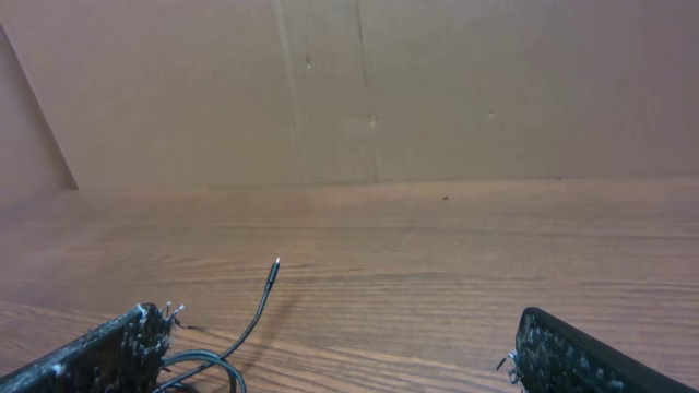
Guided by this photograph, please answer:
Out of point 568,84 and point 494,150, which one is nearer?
point 568,84

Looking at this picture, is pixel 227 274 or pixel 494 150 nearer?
pixel 227 274

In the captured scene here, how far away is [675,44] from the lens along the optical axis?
1.485 feet

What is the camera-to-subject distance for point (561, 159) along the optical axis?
21.59 inches

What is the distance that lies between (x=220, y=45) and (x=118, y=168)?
1.450ft

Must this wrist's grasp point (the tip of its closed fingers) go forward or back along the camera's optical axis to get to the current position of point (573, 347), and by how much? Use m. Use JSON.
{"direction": "back", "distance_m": 0.023}

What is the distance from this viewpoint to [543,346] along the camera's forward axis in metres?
0.08

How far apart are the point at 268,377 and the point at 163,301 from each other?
0.20m

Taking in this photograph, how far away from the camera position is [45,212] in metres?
0.81

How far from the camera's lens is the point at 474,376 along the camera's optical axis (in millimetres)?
279

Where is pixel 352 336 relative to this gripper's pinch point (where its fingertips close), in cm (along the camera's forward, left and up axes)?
(24.1, -0.6, -10.0)

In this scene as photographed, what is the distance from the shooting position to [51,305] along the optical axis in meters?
0.46

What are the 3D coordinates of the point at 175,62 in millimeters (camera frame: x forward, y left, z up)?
(691, 336, 259)

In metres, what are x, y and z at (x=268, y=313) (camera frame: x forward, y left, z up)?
(0.383, 0.085, -0.129)

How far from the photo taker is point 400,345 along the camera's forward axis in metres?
0.32

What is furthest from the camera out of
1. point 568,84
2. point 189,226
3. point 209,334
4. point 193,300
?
point 189,226

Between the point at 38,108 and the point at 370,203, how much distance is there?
87.0 centimetres

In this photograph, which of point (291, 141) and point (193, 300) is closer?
point (193, 300)

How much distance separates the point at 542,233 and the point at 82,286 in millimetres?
621

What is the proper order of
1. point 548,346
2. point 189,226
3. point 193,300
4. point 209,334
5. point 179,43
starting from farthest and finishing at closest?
point 179,43, point 189,226, point 193,300, point 209,334, point 548,346

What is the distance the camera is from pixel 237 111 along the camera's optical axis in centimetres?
69.2

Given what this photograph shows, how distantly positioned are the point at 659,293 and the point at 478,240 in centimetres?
17.4

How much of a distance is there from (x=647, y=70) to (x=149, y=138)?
2.970 feet

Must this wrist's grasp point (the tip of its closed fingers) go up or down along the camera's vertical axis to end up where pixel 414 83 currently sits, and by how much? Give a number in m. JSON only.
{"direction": "up", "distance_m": 0.214}

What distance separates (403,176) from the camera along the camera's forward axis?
64.2 centimetres

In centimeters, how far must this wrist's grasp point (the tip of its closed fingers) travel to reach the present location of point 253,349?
28.5

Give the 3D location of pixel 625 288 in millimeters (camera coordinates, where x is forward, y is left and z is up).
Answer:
(333, -265, -90)
